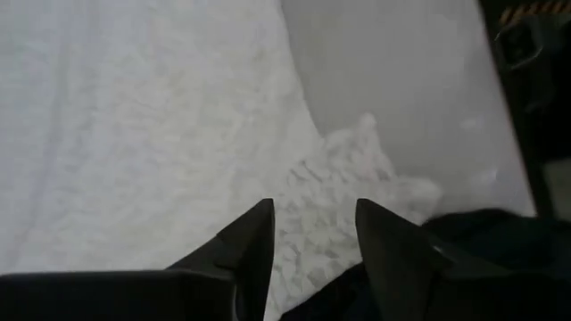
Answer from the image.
the sleeve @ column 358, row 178 horizontal side vs hand:
right
the sleeve range from camera (centimetres):
31.3
